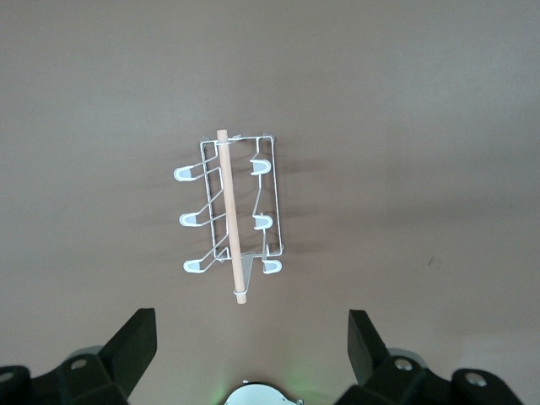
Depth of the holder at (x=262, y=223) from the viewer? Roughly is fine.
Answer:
Looks like 47 cm.
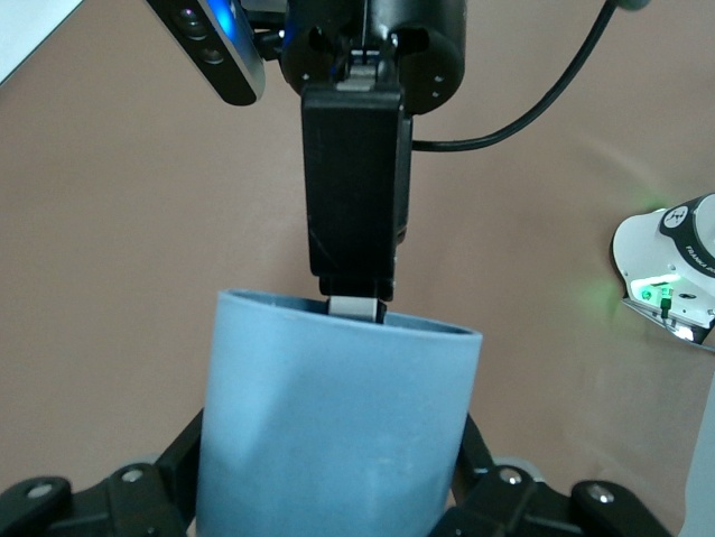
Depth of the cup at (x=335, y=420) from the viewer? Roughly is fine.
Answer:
Looks like 10 cm.
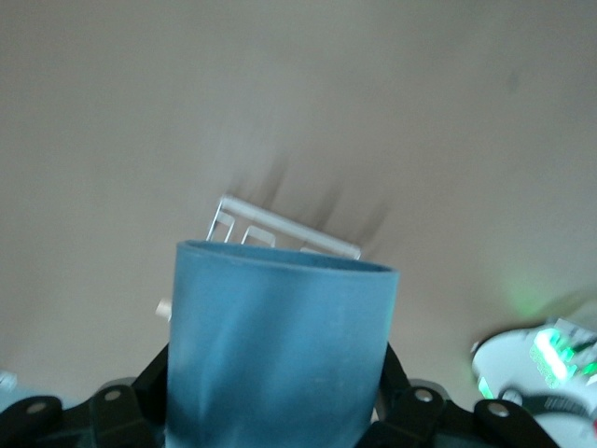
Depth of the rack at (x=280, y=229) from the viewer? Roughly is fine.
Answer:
Looks like 56 cm.
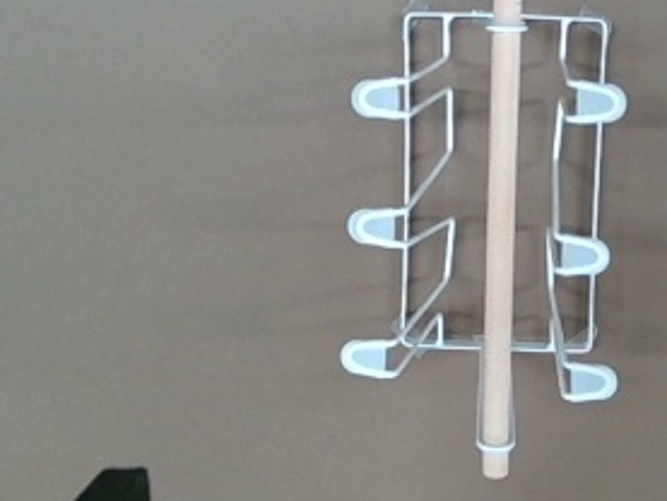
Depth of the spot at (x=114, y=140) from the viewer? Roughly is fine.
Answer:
Looks like 67 cm.
